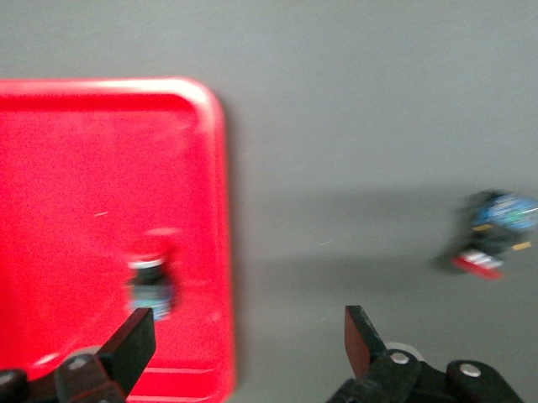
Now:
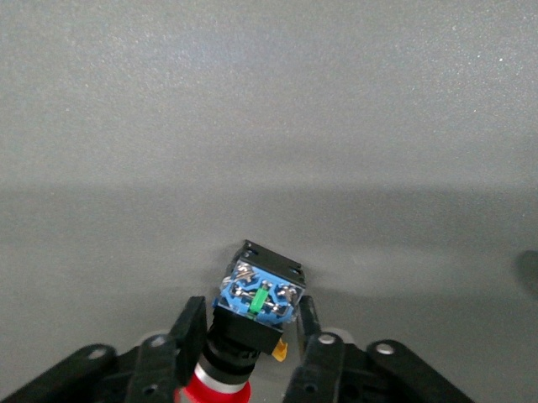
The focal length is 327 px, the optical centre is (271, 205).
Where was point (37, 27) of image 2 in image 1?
[383, 83]
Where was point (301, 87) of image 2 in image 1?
[525, 104]
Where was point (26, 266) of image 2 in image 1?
[355, 216]
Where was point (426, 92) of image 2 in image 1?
out of view
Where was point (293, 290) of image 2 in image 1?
[532, 211]
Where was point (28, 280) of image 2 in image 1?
[354, 224]
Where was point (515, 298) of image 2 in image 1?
out of view
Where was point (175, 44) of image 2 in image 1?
[457, 86]
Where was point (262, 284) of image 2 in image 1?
[516, 209]
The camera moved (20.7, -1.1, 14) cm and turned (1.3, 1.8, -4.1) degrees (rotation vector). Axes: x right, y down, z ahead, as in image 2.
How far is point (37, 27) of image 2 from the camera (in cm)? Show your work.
Same point in image 1: (383, 83)
Lens distortion: small
Corrected for the turn = (383, 83) rotated by (-1.3, -1.8, 4.1) degrees = (379, 100)
Disparity in x = 379 - 37 = 342 px
Pixels from centre = 379 - 271 = 108 px
Depth = (focal length * move right - pixels from centre * move ahead) / disparity = (327 * 20.7 - 108 * 14) / 342 = (6768.9 - 1512) / 342 = 5256.9 / 342 = 15.4 cm
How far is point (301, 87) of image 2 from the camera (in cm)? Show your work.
Same point in image 1: (525, 104)
Lens distortion: small
Corrected for the turn = (525, 104) rotated by (-1.3, -1.8, 4.1) degrees = (514, 132)
Disparity in x = 514 - 301 = 213 px
Pixels from centre = 514 - 271 = 243 px
Depth = (focal length * move right - pixels from centre * move ahead) / disparity = (327 * 20.7 - 243 * 14) / 213 = (6768.9 - 3402) / 213 = 3366.9 / 213 = 15.8 cm
